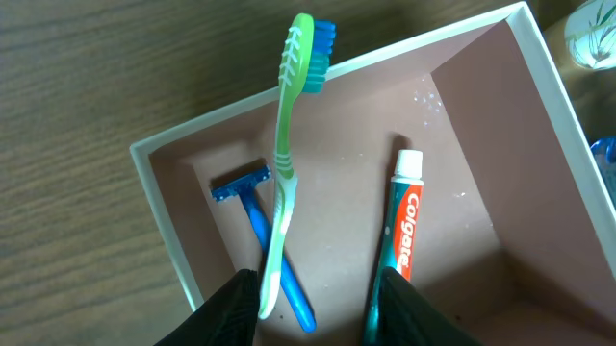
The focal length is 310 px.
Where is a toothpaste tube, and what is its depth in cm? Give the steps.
Pixel: (407, 184)
Edge pixels: (381, 246), (412, 251)
Size in pixels = √((412 - 381)² + (251 - 246)²) = 31 px
Real size ≈ 2.1 cm
Distance = focal length · real size / size in pixels = 310 · 2.1 / 31 = 21.0 cm
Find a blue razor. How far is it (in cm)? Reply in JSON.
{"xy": [241, 187], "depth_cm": 20.3}
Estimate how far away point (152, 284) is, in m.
0.21
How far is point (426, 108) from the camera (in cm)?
23.2
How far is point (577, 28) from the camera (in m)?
0.22
